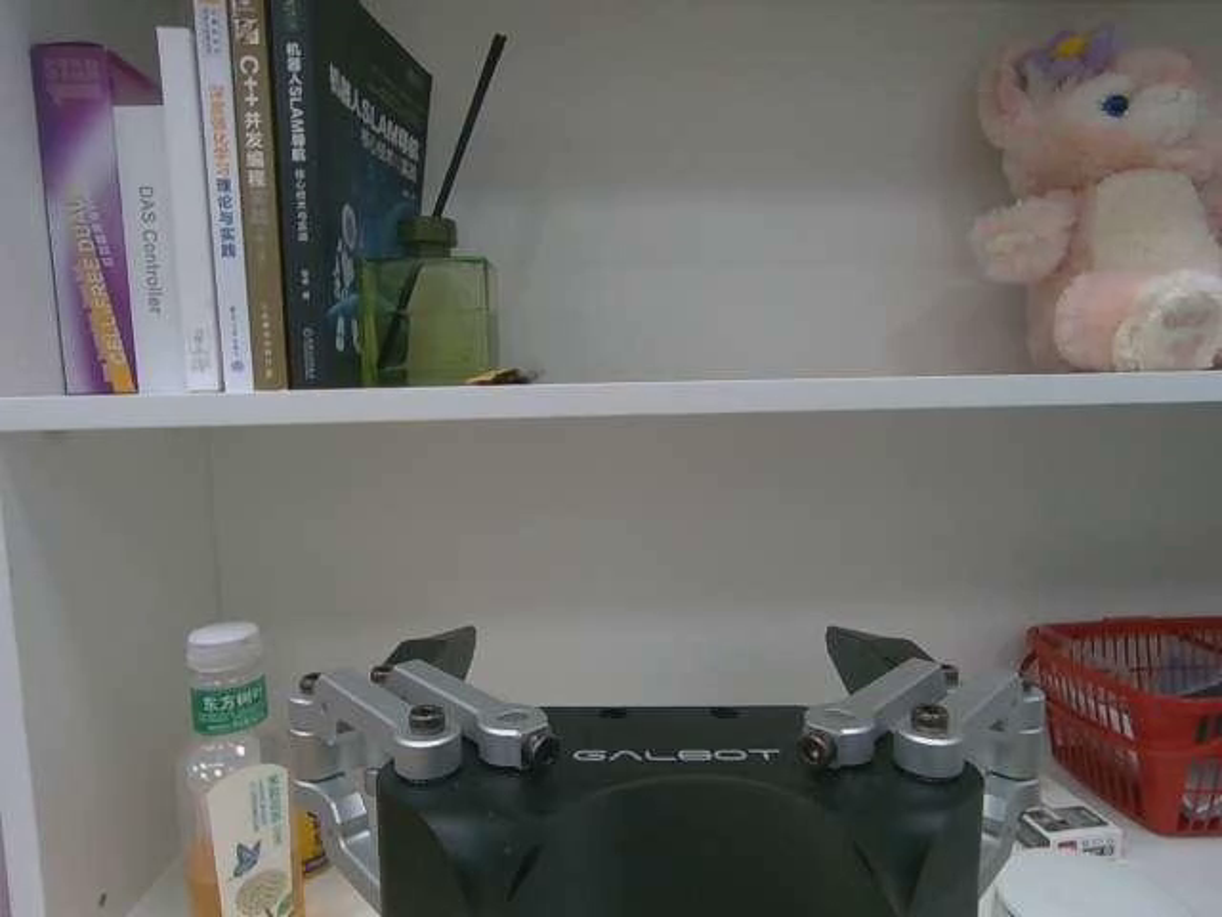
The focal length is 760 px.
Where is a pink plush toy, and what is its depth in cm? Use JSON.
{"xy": [1104, 132], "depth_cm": 55.2}
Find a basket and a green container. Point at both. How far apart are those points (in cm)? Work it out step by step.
Basket: at (1135, 730), depth ≈ 55.7 cm
Green container: at (426, 300), depth ≈ 51.7 cm
Difference across the image ≈ 60.3 cm
Depth difference = 55.7 − 51.7 = 4.0 cm
Distance = √(difference across the image² + depth difference²) = √(60.3² + 4.0²) = 60.4 cm
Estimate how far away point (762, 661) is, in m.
0.692
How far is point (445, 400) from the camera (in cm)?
41.0
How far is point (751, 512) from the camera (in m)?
0.677
